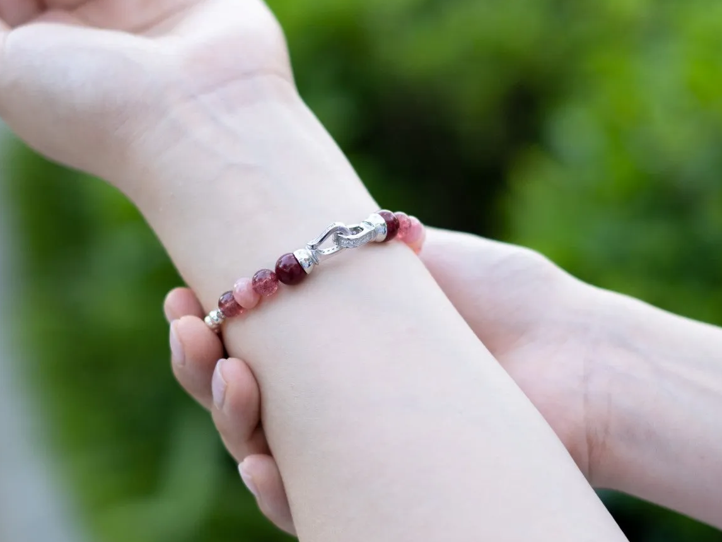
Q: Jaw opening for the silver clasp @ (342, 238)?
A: About 0.7 cm.
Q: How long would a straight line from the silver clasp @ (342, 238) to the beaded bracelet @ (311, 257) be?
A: About 1.0 cm.
